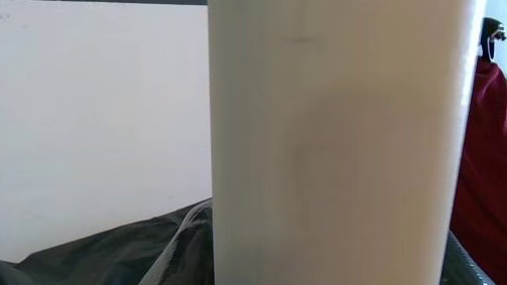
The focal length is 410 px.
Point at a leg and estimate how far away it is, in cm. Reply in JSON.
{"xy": [344, 202], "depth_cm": 5.4}
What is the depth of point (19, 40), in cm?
49.6
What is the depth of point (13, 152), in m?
0.528
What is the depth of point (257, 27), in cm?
5.6
